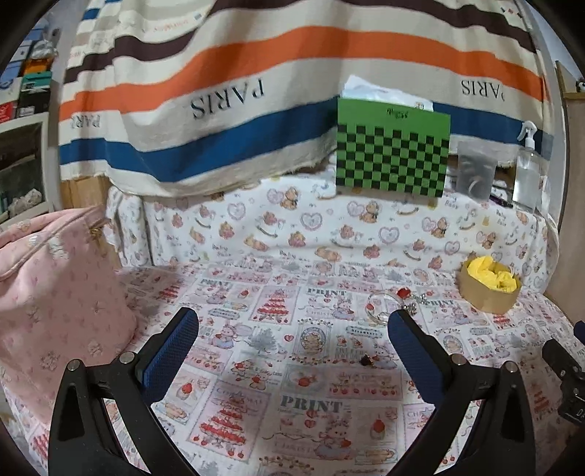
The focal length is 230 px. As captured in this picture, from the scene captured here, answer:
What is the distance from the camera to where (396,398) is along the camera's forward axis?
154mm

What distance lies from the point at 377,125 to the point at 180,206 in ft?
1.277

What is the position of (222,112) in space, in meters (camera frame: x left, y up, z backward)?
(0.108, 0.206, -0.298)

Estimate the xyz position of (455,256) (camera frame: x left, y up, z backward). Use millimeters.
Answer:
(-310, -23, -341)

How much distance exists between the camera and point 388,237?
1.156 feet

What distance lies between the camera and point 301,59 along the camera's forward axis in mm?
258

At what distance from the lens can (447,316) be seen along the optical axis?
0.801ft

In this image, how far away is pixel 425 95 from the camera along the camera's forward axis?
12.01 inches

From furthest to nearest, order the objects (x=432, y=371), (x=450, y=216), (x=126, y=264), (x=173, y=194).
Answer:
(x=126, y=264) > (x=173, y=194) > (x=450, y=216) > (x=432, y=371)

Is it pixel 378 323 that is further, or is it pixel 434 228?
pixel 434 228

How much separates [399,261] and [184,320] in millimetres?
376

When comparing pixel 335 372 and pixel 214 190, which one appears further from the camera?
pixel 214 190

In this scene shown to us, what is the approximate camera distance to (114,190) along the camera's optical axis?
0.430 m

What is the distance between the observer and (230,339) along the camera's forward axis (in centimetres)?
23.2

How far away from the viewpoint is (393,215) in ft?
1.108

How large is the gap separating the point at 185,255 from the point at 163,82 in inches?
13.93

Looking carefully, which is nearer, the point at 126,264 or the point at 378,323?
the point at 378,323

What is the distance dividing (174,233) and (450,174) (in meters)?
0.617

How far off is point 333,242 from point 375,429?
293 millimetres

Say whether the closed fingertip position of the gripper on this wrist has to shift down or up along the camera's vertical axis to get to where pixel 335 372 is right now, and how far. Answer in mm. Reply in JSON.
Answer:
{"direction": "down", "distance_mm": 88}

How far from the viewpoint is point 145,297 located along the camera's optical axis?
11.62 inches

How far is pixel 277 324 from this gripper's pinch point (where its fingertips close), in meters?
0.140

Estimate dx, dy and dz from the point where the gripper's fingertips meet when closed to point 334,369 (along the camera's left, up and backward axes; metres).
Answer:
(-0.042, -0.087, -0.062)

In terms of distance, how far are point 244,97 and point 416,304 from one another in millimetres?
407

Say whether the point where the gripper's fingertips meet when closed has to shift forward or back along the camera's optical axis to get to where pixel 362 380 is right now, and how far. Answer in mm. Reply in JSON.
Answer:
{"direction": "forward", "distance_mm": 46}

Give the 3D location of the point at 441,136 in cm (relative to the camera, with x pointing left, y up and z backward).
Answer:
(-22.0, 15.8, -24.5)

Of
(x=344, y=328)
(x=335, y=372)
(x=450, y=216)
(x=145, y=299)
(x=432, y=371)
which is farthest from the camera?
(x=450, y=216)
